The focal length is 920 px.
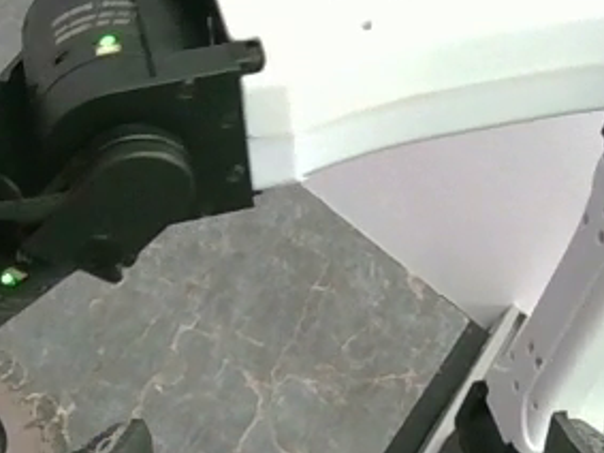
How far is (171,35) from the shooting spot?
0.943ft

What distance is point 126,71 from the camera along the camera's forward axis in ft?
0.897

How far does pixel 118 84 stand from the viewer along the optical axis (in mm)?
270

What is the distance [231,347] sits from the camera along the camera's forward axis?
0.683 metres

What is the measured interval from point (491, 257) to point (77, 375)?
1.392 ft

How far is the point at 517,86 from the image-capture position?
0.311 metres

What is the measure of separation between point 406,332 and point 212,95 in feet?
1.790

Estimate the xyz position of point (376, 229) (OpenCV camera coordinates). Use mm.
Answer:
(74, 5, 904)

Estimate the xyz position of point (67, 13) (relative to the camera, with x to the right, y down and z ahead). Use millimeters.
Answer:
(-72, -65, 298)

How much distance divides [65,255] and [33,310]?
0.348m

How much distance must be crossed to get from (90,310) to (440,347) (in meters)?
0.313

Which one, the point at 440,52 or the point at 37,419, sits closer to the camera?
the point at 440,52

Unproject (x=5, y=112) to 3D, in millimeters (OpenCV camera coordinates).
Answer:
(-95, -36, 310)

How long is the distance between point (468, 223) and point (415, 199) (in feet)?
0.181

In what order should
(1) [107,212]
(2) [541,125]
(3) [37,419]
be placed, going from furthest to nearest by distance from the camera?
(2) [541,125], (3) [37,419], (1) [107,212]

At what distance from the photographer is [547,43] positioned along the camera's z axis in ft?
0.991

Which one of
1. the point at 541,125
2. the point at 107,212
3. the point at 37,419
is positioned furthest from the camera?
the point at 541,125

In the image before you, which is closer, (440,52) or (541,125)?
(440,52)

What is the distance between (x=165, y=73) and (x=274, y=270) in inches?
19.89

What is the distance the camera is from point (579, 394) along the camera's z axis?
485 millimetres

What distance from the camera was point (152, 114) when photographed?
0.275m

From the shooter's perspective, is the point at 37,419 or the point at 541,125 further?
the point at 541,125

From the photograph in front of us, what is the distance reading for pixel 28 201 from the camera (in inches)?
11.10
